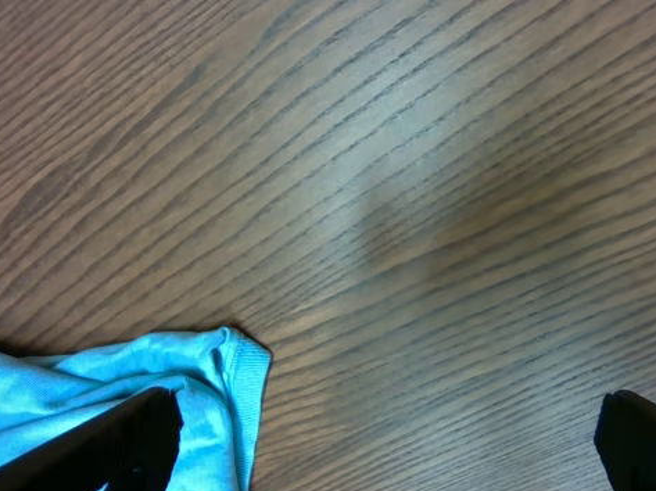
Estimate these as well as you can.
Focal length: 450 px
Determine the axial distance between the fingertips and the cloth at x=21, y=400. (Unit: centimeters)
9.8
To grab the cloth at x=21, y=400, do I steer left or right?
left
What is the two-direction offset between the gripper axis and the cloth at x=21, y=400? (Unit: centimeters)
18.4 to the left; 9.1 down
